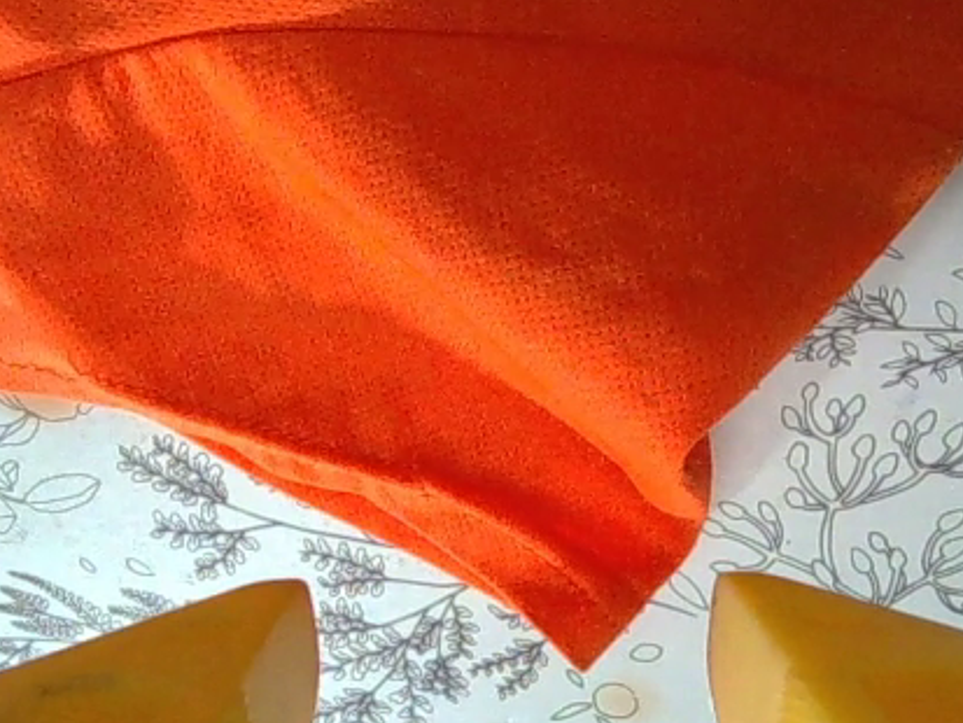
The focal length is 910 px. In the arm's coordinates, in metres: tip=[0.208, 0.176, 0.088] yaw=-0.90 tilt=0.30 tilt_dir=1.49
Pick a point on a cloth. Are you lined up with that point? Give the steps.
Cloth: pixel (437, 92)
Where the gripper would land: (585, 420)
Error right in the image ≈ -0.024 m
Error up in the image ≈ 0.051 m
Image right, in the arm's axes = (cos(yaw), sin(yaw)) = (cos(-0.90), sin(-0.90)) = (0.622, -0.783)
Image up, in the arm's axes = (-sin(yaw), cos(yaw)) = (0.783, 0.622)
Move = error right × image right + error up × image up = -0.024 × (0.622, -0.783) + 0.051 × (0.783, 0.622) = (0.025, 0.051) m
Goal = tip + move = (0.208, 0.176) + (0.025, 0.051) = (0.233, 0.227) m
Length of the move = √(0.025² + 0.051²) = 0.057 m
Lined up (within 0.02 m)? 0.057 ≥ 0.02, so no
